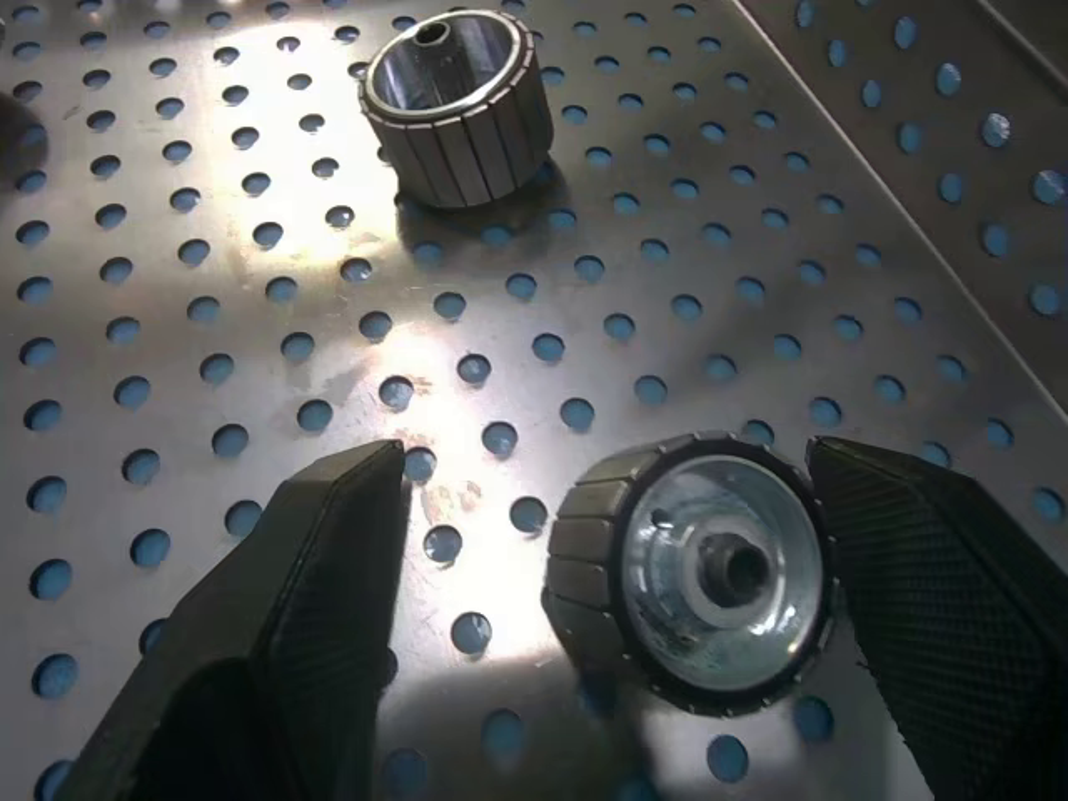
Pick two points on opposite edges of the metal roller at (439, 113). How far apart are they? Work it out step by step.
Physical size ≈ 3.4 cm
Edges: (375, 128), (543, 91)
Size in the image = √((543 − 375)² + (128 − 91)²) = 172 px
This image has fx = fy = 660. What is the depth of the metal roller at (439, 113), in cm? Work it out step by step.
Distance from the camera = focal length × physical size / size in the image = 660 × 3.4 / 172 = 13.0 cm
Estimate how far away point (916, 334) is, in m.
0.131
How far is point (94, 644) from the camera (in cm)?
9.8
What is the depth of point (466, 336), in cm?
12.7
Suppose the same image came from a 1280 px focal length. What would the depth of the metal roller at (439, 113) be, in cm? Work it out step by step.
Distance from the camera = focal length × physical size / size in the image = 1280 × 3.4 / 172 = 25.3 cm
